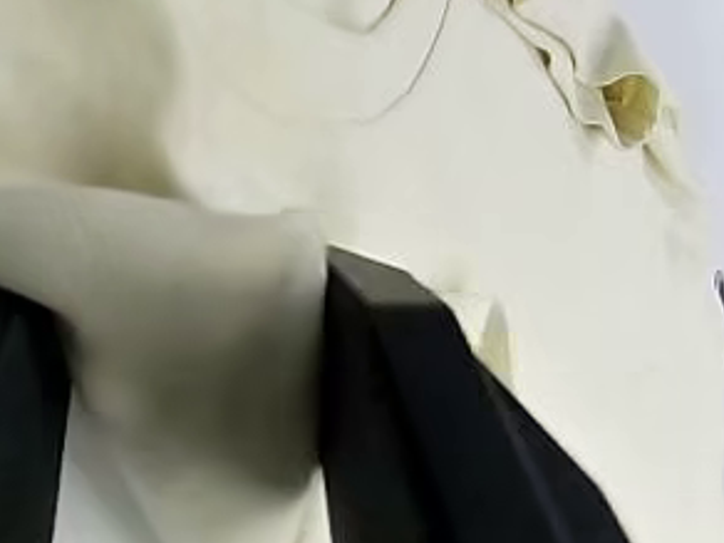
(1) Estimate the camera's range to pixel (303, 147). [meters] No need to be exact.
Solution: 0.13
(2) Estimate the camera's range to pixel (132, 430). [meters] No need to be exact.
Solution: 0.08
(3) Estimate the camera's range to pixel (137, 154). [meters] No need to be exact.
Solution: 0.08
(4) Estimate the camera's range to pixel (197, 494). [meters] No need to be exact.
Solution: 0.09
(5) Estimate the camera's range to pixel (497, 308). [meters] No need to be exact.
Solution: 0.20
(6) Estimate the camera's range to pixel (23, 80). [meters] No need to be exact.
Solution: 0.07
